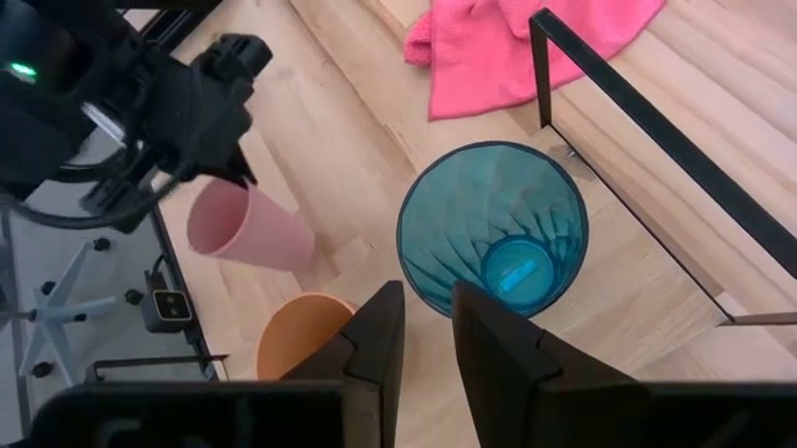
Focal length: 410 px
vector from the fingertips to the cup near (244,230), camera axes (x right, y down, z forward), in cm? (-14.4, -1.6, 24.5)
